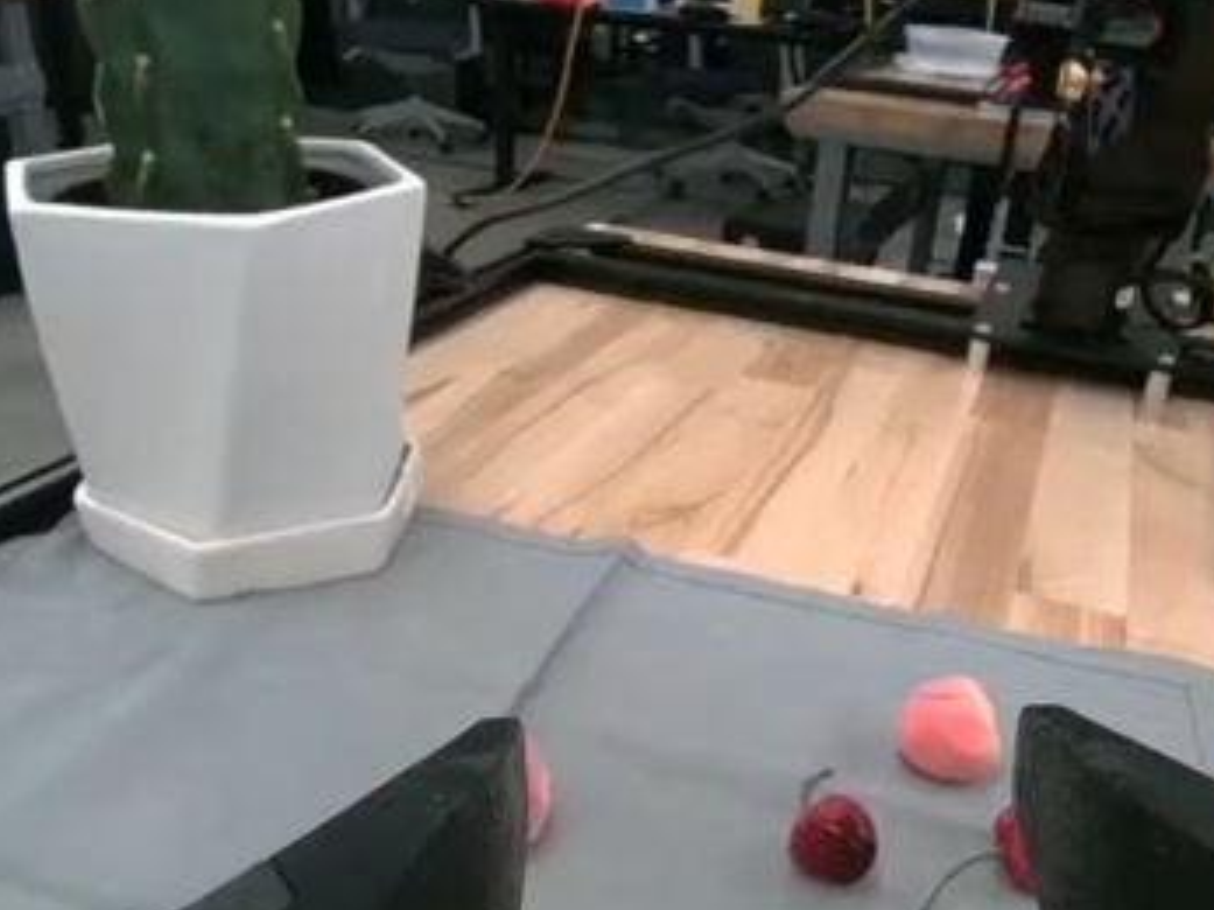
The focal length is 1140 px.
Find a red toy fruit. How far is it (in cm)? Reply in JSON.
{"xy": [834, 831], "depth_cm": 30.3}
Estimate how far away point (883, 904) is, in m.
0.303
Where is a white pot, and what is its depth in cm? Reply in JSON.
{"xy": [218, 320], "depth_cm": 35.5}
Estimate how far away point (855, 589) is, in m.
0.454
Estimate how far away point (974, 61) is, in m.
2.259
